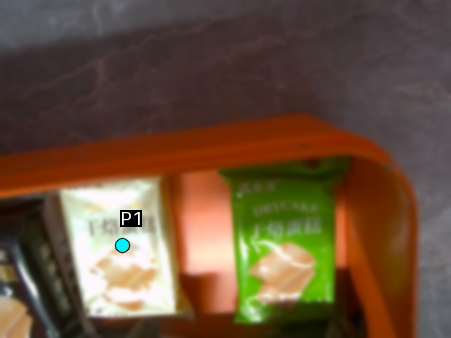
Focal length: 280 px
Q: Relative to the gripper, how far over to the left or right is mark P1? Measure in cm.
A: left by 5.1 cm
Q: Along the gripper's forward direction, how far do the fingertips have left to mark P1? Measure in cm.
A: about 3.2 cm
